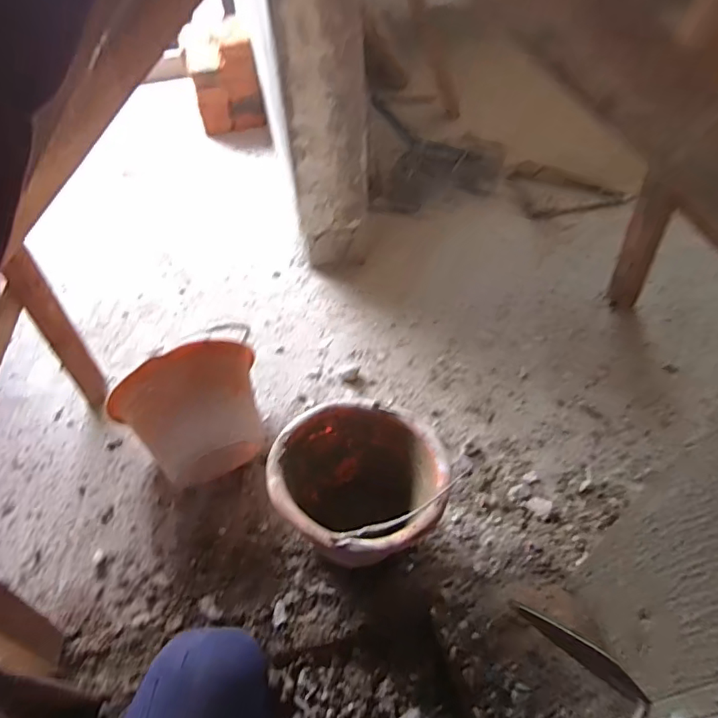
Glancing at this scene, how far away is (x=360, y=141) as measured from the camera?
3.432 ft

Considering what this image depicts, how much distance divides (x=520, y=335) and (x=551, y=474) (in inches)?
12.46

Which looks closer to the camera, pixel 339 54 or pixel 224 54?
pixel 339 54

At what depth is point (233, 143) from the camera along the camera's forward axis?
5.408 feet

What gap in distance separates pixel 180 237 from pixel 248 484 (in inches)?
30.05

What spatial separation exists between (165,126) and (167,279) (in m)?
0.746

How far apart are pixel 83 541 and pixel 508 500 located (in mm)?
704

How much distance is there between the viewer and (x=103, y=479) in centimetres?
91.5

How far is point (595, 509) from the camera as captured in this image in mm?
855

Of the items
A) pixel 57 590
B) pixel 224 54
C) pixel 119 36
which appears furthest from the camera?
pixel 224 54

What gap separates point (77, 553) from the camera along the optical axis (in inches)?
32.65

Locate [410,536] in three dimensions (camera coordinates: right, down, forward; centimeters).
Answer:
(6.6, 22.7, 66.7)

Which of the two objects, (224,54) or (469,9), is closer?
(469,9)

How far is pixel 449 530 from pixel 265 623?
315mm

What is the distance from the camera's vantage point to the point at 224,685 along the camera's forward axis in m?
0.438

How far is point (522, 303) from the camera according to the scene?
114.6cm

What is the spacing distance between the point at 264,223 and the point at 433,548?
3.184ft

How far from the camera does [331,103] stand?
97.8 cm

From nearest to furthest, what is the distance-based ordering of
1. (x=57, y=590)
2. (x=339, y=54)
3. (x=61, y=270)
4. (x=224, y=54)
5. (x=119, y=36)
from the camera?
(x=119, y=36), (x=57, y=590), (x=339, y=54), (x=61, y=270), (x=224, y=54)

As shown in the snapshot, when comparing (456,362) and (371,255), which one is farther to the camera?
(371,255)

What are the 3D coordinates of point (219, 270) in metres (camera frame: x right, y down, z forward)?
(-0.340, -0.214, 1.273)

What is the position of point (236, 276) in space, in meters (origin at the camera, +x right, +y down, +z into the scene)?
(-0.295, -0.198, 1.260)

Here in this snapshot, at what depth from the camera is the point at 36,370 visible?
3.504ft
